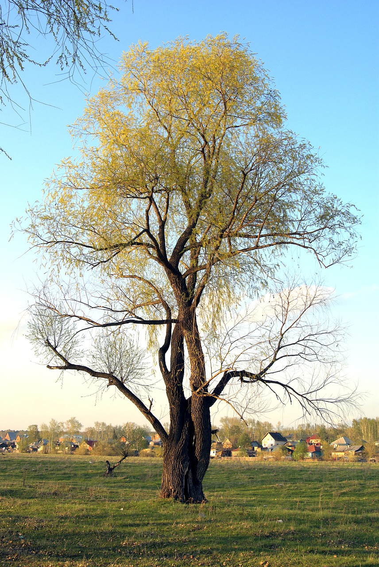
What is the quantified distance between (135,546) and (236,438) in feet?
216

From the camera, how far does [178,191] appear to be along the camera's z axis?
10766 mm

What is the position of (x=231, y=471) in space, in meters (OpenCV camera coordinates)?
(2.42, 10.91, 25.80)

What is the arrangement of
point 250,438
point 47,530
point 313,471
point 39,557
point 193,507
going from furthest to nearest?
point 250,438 > point 313,471 > point 193,507 > point 47,530 > point 39,557

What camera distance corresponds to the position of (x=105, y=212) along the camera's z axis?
405 inches

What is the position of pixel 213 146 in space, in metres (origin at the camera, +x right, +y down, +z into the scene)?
(0.58, -3.29, 10.71)

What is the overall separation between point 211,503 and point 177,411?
7.55 feet

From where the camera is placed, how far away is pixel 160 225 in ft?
36.9

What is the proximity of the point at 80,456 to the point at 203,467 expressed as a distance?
99.8 feet

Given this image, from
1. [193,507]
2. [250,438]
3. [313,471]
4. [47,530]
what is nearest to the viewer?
[47,530]

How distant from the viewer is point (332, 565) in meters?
6.07

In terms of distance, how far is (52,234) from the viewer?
10.4m

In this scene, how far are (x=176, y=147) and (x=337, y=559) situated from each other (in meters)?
8.43

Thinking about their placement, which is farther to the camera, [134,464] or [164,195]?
[134,464]

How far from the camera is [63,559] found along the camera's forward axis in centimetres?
585

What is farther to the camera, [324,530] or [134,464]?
[134,464]

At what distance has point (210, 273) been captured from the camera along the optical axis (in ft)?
33.2

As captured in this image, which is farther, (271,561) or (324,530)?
(324,530)

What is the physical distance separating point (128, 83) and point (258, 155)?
4.09 meters

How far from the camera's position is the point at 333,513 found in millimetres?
10672

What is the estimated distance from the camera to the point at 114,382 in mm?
11477

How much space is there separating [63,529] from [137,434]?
998 inches

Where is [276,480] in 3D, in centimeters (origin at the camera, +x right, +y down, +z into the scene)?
(414, 935, 2111)
